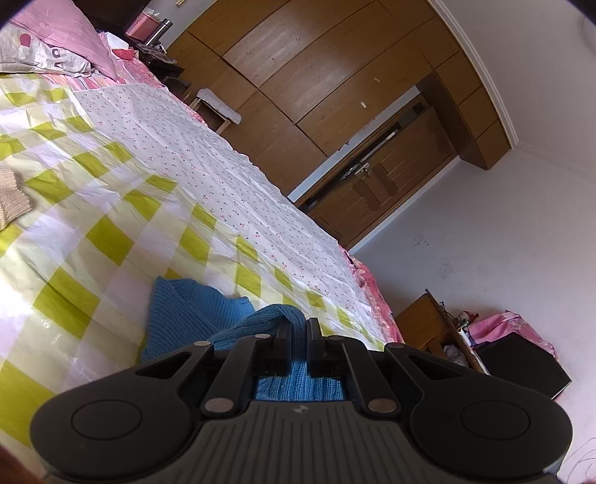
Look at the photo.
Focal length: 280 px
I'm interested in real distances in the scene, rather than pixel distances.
How far apart, point to point, are the spot at 113,122 and the spot at 275,94? Reply in plain English.
Answer:
The straight-line distance between the spot at 113,122 and the spot at 275,94 is 1.75m.
The spot at 242,63 is how far from the camera? Reply in plain English.
Answer:
From the lens, the spot at 242,63 is about 1.72m away.
the spot at 113,122 further than 0.3m from cam
Return a boolean.
Answer:
True
Based on this photo, what's the distance between the spot at 242,63 and the spot at 98,255? Reply in plain English.
Answer:
Straight-line distance, the spot at 242,63 to the spot at 98,255: 2.12m.
Calculate the distance from the spot at 306,34 to the spot at 379,209. Reply in plain English.
Answer:
The Euclidean distance from the spot at 306,34 to the spot at 379,209 measures 2.06m.
Quick sanity check: the spot at 306,34 more than 1m out from the camera? Return a boolean.
Answer:
True
Given 2m, is the spot at 379,209 nearer the camera than that? Return a boolean.
Answer:
False
